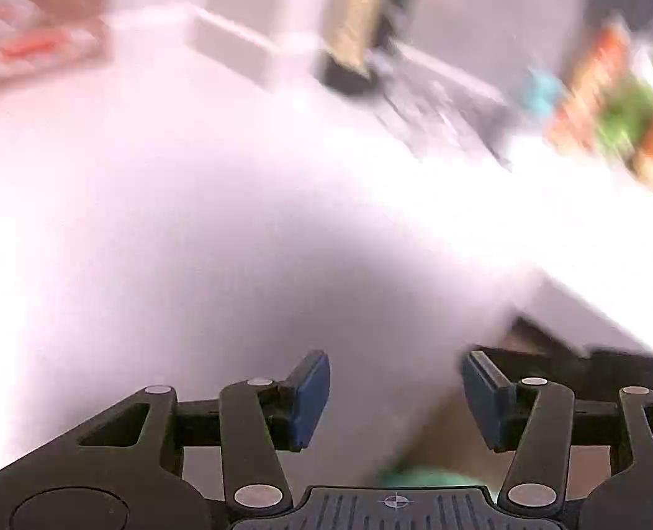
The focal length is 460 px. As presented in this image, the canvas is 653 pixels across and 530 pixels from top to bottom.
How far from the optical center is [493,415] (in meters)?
0.104

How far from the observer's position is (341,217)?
38.6cm

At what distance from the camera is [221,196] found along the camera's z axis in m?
0.377

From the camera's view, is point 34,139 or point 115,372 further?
point 34,139

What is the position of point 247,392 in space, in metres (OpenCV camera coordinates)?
(-0.018, 0.028, 0.101)

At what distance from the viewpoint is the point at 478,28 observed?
514 mm

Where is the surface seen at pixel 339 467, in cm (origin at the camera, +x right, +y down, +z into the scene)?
(0.4, 10.5, 22.6)

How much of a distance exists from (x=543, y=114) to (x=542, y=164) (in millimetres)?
95

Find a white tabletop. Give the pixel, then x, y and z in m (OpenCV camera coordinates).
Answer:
[175, 223], at (-0.116, -0.031, 0.343)

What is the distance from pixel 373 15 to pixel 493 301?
0.359 m

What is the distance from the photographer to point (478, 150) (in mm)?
543

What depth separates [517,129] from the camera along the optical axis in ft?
1.605

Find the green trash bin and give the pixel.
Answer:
[424, 477]

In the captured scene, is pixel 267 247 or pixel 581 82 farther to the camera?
pixel 581 82

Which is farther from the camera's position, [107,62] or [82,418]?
[107,62]

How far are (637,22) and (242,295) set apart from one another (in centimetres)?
51.9

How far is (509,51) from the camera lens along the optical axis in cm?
51.2

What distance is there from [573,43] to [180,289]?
533mm

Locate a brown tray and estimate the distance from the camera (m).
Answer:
[82,4], 0.465 m

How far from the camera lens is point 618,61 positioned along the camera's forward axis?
0.514 m
